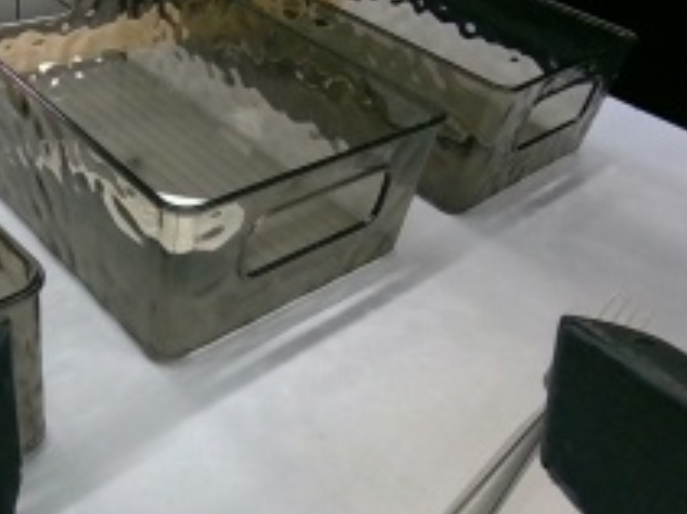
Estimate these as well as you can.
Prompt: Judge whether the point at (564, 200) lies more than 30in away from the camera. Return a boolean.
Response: False

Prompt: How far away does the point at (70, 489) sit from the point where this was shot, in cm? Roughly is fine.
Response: 22cm.

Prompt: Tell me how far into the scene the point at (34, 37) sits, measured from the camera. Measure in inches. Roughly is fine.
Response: 17in.

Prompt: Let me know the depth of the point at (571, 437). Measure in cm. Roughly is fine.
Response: 9cm.

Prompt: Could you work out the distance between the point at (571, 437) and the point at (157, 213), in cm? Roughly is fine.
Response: 17cm.

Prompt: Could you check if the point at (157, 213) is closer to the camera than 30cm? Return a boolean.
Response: True

